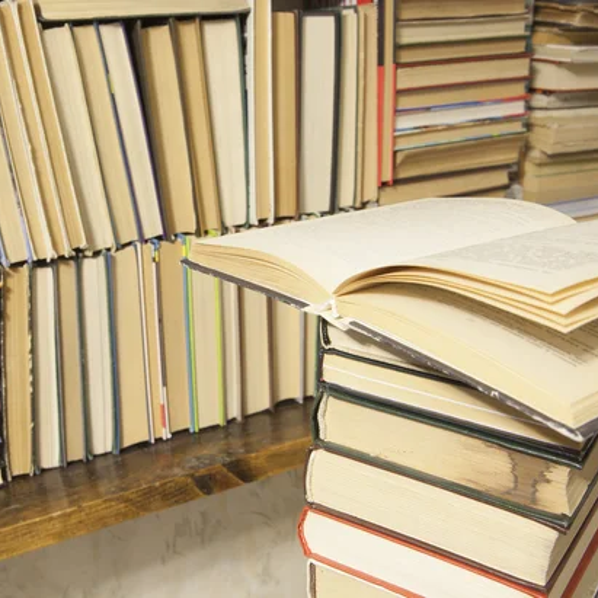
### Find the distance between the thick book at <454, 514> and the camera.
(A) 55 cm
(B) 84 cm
(A)

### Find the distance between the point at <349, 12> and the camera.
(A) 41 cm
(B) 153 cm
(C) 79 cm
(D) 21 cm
(C)

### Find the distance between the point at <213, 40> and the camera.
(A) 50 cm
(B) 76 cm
(B)

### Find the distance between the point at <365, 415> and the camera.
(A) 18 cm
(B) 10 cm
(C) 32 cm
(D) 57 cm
(D)

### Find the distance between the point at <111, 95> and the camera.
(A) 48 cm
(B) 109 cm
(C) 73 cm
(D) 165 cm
(C)

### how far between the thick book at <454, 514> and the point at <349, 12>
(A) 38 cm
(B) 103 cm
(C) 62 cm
(A)

